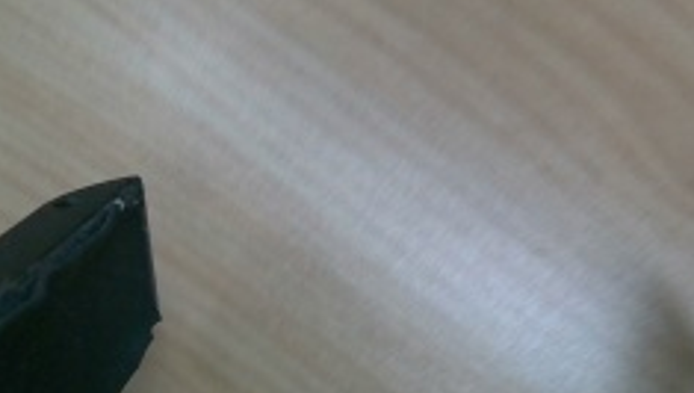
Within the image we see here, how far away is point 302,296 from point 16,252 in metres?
0.05

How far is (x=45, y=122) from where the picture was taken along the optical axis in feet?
0.42

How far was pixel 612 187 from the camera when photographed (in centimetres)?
11.8

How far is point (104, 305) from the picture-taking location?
0.08 m

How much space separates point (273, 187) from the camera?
0.12 metres

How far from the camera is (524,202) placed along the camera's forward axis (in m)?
0.12

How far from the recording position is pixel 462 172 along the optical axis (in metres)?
0.12

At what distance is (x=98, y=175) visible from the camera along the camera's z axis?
12.3 cm

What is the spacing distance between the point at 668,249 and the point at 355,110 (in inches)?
2.53

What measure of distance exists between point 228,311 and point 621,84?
8.8 cm

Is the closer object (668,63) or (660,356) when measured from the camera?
(660,356)

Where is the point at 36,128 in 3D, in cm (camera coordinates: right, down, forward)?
(-5.8, -1.3, 12.7)

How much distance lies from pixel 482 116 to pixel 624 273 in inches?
1.55

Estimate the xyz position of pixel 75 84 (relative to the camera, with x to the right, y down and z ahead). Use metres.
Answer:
(-0.053, -0.022, 0.130)

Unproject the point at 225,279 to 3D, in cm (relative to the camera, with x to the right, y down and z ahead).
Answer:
(-2.1, 1.4, 11.5)

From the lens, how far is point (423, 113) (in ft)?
0.41

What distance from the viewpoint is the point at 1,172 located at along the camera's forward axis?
12.4 centimetres

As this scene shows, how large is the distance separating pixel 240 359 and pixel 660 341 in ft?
0.23

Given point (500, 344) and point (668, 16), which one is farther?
point (668, 16)
